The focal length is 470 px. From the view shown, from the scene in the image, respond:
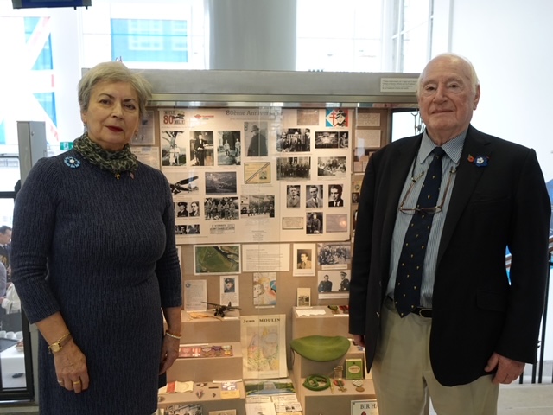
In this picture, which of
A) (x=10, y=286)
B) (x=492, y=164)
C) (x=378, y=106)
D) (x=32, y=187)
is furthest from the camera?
(x=10, y=286)

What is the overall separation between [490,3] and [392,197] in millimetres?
6064

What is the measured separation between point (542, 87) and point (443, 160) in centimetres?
493

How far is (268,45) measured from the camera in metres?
2.56

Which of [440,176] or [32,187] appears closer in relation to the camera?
[32,187]

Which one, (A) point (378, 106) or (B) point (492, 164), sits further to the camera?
(A) point (378, 106)

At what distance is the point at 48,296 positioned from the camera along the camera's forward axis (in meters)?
1.30

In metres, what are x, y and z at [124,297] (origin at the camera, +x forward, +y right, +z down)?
(1.39, -0.45, 0.27)

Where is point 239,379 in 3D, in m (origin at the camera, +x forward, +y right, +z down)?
(2.38, -0.19, 0.88)

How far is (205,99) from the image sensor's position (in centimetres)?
204

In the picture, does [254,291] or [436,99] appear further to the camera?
[254,291]

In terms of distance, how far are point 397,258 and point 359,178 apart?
0.85m

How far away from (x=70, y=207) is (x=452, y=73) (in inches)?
50.7

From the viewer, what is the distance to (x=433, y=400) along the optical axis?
67.3 inches

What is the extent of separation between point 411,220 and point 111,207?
100cm

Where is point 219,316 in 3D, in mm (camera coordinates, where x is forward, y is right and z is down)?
(2439, -296, 567)

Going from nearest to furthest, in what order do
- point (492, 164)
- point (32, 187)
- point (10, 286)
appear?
point (32, 187) < point (492, 164) < point (10, 286)

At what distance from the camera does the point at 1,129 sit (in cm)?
936

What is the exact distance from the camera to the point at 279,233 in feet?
8.01

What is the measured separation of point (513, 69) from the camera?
6.07 meters

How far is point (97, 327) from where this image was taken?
1368 millimetres

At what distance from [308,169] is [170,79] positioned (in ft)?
2.67

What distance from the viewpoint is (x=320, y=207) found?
2463 millimetres
